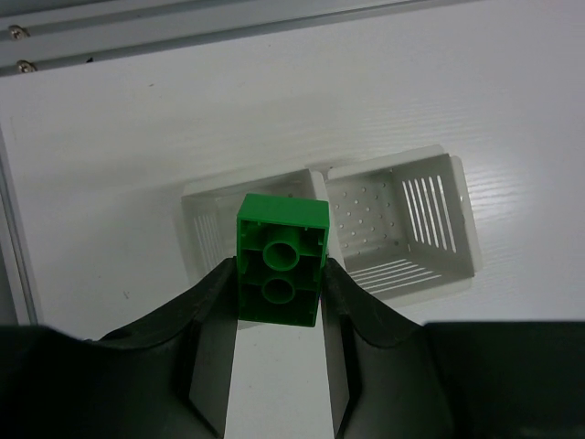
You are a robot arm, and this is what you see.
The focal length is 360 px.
Of the surface at (26, 303) and the surface at (234, 302), nearest the camera position is the surface at (234, 302).
From the viewpoint of this photo, the surface at (537, 171) is 31.6 cm away.
A string stretched from the surface at (251, 49) to the surface at (371, 33) would measure 10.3 cm.
